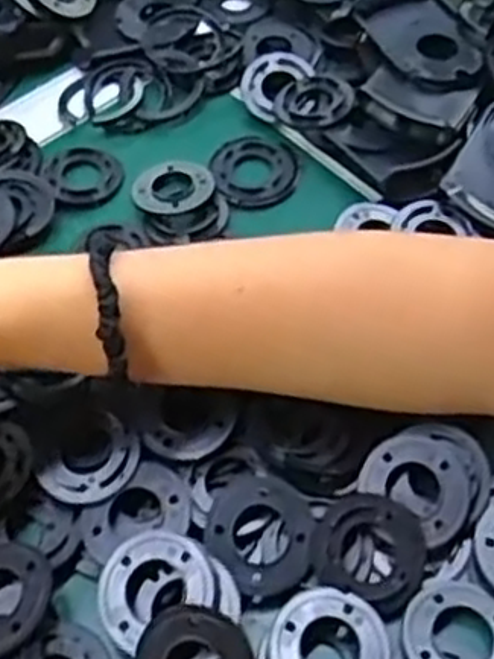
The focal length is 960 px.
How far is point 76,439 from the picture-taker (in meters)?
0.43

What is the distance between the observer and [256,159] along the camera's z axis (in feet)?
1.73

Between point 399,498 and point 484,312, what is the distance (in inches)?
3.51

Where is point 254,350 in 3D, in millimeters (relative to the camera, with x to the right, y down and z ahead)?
(3, 7, 385)

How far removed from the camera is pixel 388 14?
550 mm

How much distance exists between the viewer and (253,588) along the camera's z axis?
396mm

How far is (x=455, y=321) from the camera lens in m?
0.38

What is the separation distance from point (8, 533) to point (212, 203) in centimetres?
18.9

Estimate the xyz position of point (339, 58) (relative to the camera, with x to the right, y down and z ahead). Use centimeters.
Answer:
(5.5, -16.1, 55.5)

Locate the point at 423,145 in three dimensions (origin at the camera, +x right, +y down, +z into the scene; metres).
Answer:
(0.094, -0.098, 0.504)

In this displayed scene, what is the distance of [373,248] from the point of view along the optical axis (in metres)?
0.38

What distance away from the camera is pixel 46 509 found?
1.380 feet

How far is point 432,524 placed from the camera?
1.314 feet

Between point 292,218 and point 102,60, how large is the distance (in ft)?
0.53

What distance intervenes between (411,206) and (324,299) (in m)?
0.13

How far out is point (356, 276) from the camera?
0.38m
